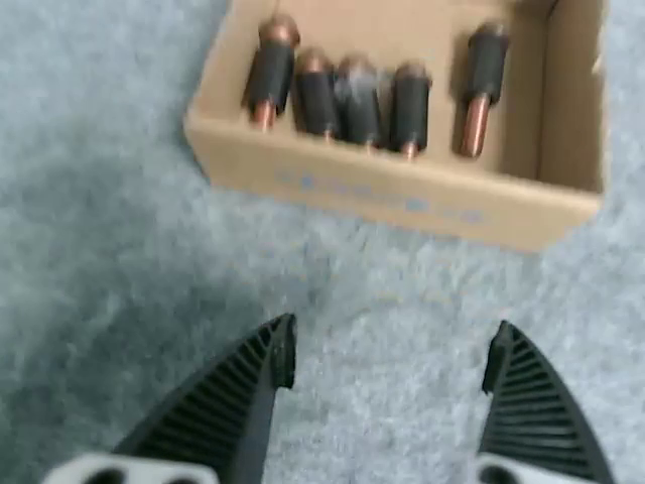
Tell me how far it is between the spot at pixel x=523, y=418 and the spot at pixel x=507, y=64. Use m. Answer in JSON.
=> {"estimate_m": 0.206}
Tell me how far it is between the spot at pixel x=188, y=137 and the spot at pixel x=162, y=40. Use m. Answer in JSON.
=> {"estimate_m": 0.102}
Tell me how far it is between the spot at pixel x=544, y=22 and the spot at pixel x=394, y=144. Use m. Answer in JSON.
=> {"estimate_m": 0.125}
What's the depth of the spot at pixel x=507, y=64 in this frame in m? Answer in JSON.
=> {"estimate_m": 0.240}
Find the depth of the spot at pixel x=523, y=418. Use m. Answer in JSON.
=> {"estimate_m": 0.088}
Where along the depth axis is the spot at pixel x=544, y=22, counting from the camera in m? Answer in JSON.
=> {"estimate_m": 0.250}
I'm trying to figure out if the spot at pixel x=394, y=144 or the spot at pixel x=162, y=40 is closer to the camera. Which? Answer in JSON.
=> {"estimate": "spot at pixel x=394, y=144"}
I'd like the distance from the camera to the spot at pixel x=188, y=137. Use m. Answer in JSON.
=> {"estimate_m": 0.168}
